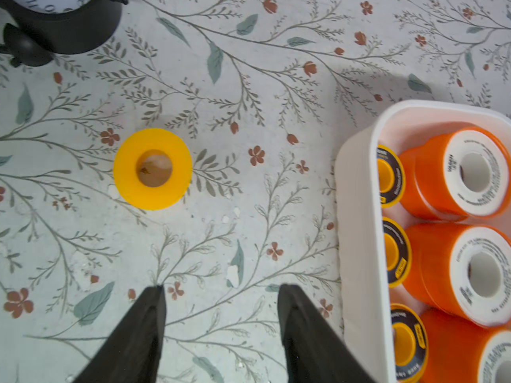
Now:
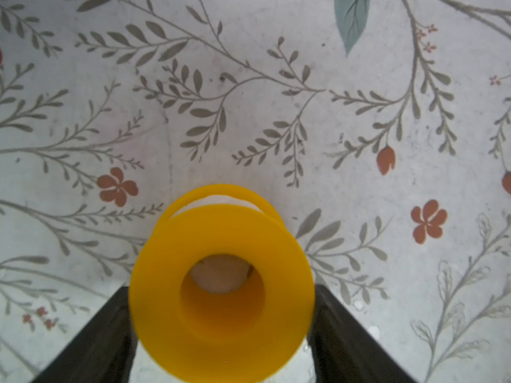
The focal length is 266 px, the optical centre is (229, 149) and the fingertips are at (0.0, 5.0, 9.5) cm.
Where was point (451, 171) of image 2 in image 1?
[263, 133]
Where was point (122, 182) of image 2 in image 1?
[112, 134]
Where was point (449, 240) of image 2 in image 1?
[267, 164]
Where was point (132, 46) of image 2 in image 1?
[121, 78]
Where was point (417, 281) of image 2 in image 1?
[255, 184]
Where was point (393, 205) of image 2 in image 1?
[239, 148]
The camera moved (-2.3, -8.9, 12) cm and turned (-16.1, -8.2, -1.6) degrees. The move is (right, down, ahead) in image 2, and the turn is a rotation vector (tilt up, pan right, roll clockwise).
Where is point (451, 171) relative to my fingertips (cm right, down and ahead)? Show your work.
Match in image 1: (263, 133)
Lens distortion: small
Corrected for the turn = (263, 133) rotated by (16.1, 8.2, 1.6) degrees = (308, 54)
Parallax in x = 308 - 451 = -143 px
Pixels from centre = 308 - 229 = 79 px
Depth = (focal length * move right - pixels from centre * move ahead) / parallax = (266 * (-2.3) - 79 * 12) / (-143) = (-611.8 - 948) / (-143) = -1559.8 / (-143) = 10.9 cm
Right of the camera = (x - centre x) * depth / focal length = (451 - 229) * 10.9 / 266 = 9.1 cm
Down from the camera = (y - centre y) * depth / focal length = (171 - 149) * 10.9 / 266 = 0.9 cm
Offset = (right, down, depth) - fingertips = (9.1, 0.9, 10.9) - (0.0, 5.0, 9.5) = (9.1, -4.1, 1.4) cm
Between the fingers? no
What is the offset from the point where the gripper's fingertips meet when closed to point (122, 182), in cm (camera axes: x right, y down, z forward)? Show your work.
Match in image 1: (112, 134)
Lens distortion: small
Corrected for the turn = (112, 134) rotated by (16.1, 8.2, 1.6) degrees = (151, 56)
Parallax in y = 56 - 182 = -126 px
Pixels from centre = 56 - 149 = -93 px
Depth = (focal length * move down - pixels from centre * move ahead) / parallax = (266 * (-8.9) - (-93) * 12) / (-126) = (-2367.4 - (-1116)) / (-126) = -1251.4 / (-126) = 9.9 cm
Right of the camera = (x - centre x) * depth / focal length = (122 - 229) * 9.9 / 266 = -4.0 cm
Down from the camera = (y - centre y) * depth / focal length = (182 - 149) * 9.9 / 266 = 1.2 cm
Offset = (right, down, depth) - fingertips = (-4.0, 1.2, 9.9) - (0.0, 5.0, 9.5) = (-4.0, -3.8, 0.4) cm
Between the fingers? no
